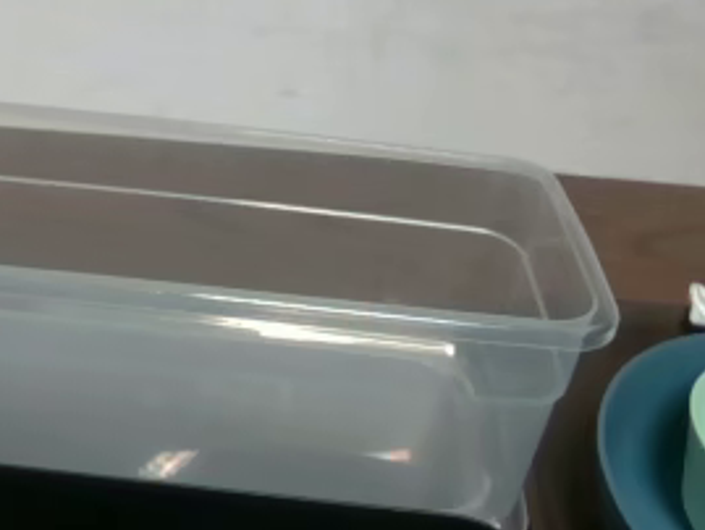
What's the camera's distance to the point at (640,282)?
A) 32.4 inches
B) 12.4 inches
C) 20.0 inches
C
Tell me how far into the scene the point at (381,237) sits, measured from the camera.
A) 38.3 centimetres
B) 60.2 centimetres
A
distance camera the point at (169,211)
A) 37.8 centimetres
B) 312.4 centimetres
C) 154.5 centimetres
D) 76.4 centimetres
A
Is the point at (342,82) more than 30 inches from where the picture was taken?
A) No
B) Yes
A
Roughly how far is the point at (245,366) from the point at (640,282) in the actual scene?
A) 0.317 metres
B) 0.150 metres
A
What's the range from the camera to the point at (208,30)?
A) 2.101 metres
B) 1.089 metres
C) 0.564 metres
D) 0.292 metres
C
